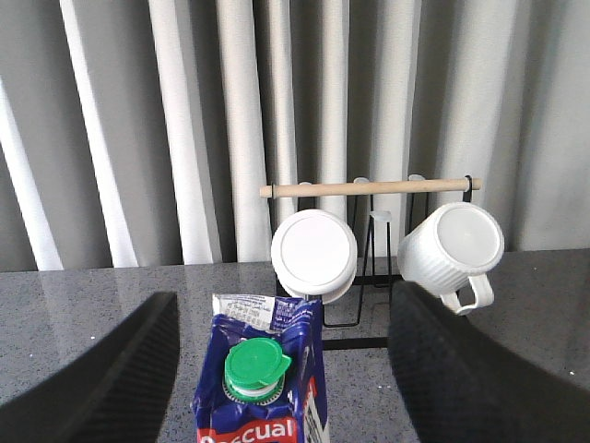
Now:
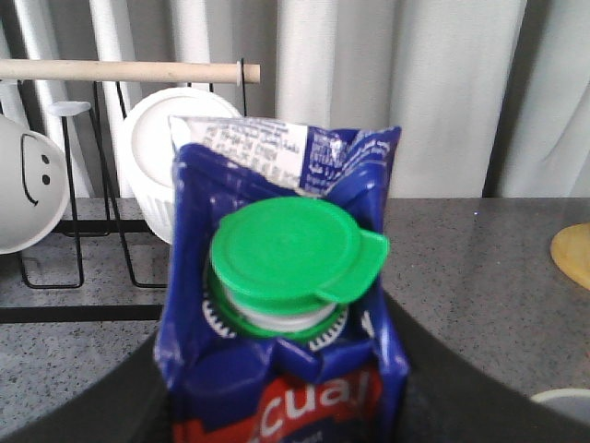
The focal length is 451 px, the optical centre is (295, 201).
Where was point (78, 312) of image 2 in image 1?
[363, 342]
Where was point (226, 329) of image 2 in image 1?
moved
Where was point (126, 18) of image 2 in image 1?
[351, 140]
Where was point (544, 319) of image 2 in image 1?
out of view
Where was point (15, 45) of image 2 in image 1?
[274, 160]
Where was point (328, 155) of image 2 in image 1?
moved
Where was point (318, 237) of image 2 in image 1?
moved
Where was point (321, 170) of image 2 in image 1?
moved
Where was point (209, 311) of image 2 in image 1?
moved
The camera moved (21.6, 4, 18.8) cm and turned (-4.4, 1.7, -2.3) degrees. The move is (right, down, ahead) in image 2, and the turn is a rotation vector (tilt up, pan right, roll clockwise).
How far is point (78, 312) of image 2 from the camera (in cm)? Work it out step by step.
Same point in image 1: (363, 342)
Lens distortion: small
With the camera's turn undone = (363, 342) rotated by (4.4, -1.7, 2.3) degrees = (343, 307)
Shift in x = 343 - 78 = 265 px
Pixels from centre = 343 - 295 = 48 px
Depth = (focal length * move right - pixels from centre * move ahead) / shift = (451 * 21.6 - 48 * 18.8) / 265 = (9741.6 - 902.4) / 265 = 8839.2 / 265 = 33.4 cm
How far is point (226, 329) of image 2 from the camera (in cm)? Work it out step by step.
Same point in image 1: it moved, so can't triangulate
Depth by eye ≈ 8.4 cm
